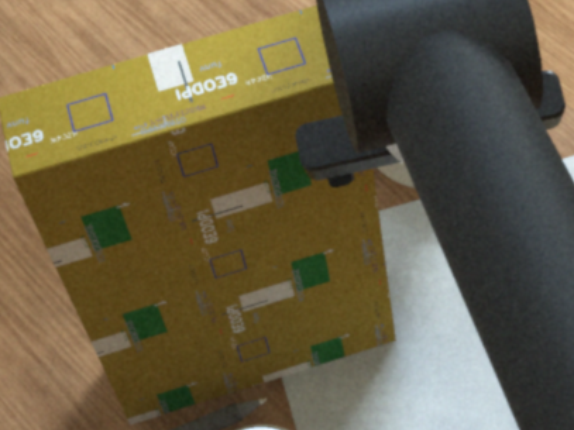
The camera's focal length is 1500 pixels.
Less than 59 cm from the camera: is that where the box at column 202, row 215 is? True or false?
false
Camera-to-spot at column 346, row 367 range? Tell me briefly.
The depth is 102.1 cm.
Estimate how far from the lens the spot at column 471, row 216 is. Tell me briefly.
Approximately 50.2 cm.
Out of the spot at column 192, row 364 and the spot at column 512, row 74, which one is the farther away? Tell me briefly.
Probably the spot at column 192, row 364.
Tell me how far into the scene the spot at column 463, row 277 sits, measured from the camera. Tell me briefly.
About 50.2 cm.
